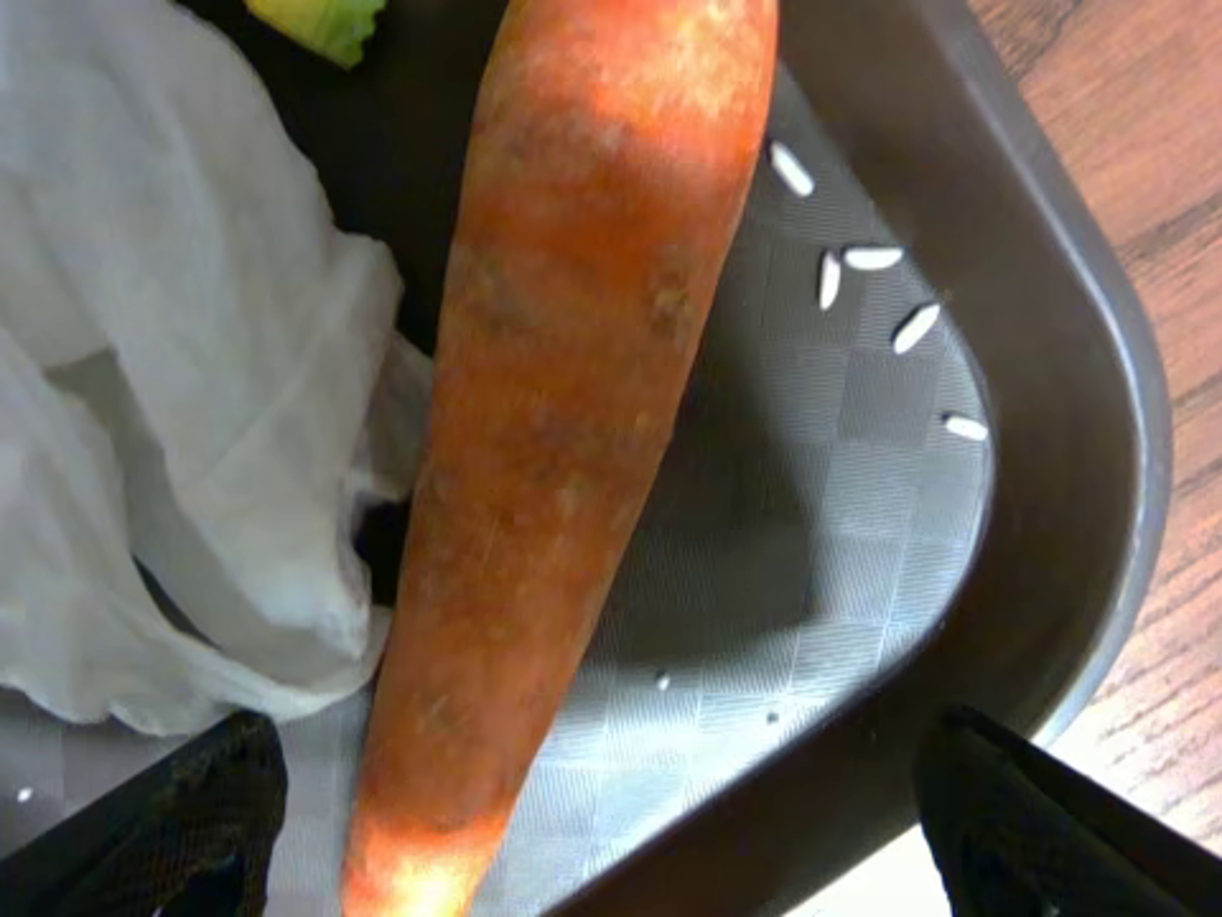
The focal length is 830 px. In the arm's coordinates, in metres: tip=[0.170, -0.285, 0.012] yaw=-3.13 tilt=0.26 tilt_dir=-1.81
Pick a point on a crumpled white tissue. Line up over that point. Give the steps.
Crumpled white tissue: at (36, 436)
Going straight down, the gripper lands at: (584, 672)
Offset right in the picture ≈ -0.056 m
Offset up in the picture ≈ 0.038 m
Picture right, in the arm's axes = (cos(yaw), sin(yaw)) = (cos(-3.13), sin(-3.13)) = (-1.000, -0.012)
Picture up, in the arm's axes = (-sin(yaw), cos(yaw)) = (0.012, -1.000)
Move = offset right × picture right + offset up × picture up = -0.056 × (-1.000, -0.012) + 0.038 × (0.012, -1.000) = (0.056, -0.037) m
Target = tip + move = (0.170, -0.285) + (0.056, -0.037) = (0.226, -0.322) m
Length of the move = √(0.056² + (-0.037)²) = 0.067 m
Lined up before the move (within 0.02 m)? 0.067 ≥ 0.02, so no
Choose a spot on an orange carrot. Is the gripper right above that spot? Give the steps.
Orange carrot: at (574, 436)
Going straight down, the gripper lands at: (584, 672)
Offset right in the picture ≈ -0.003 m
Offset up in the picture ≈ 0.038 m
Picture right, in the arm's axes = (cos(yaw), sin(yaw)) = (cos(-3.13), sin(-3.13)) = (-1.000, -0.012)
Picture up, in the arm's axes = (-sin(yaw), cos(yaw)) = (0.012, -1.000)
Move = offset right × picture right + offset up × picture up = -0.003 × (-1.000, -0.012) + 0.038 × (0.012, -1.000) = (0.003, -0.038) m
Target = tip + move = (0.170, -0.285) + (0.003, -0.038) = (0.173, -0.323) m
Length of the move = √(0.003² + (-0.038)²) = 0.038 m
Lined up (within 0.02 m)? 0.038 ≥ 0.02, so no
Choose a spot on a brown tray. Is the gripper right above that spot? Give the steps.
Brown tray: at (1055, 383)
Going straight down, the gripper lands at: (584, 672)
Offset right in the picture ≈ 0.058 m
Offset up in the picture ≈ 0.041 m
Picture right, in the arm's axes = (cos(yaw), sin(yaw)) = (cos(-3.13), sin(-3.13)) = (-1.000, -0.012)
Picture up, in the arm's axes = (-sin(yaw), cos(yaw)) = (0.012, -1.000)
Move = offset right × picture right + offset up × picture up = 0.058 × (-1.000, -0.012) + 0.041 × (0.012, -1.000) = (-0.058, -0.042) m
Target = tip + move = (0.170, -0.285) + (-0.058, -0.042) = (0.112, -0.327) m
Length of the move = √((-0.058)² + (-0.042)²) = 0.072 m
Lined up (within 0.02 m)? 0.072 ≥ 0.02, so no
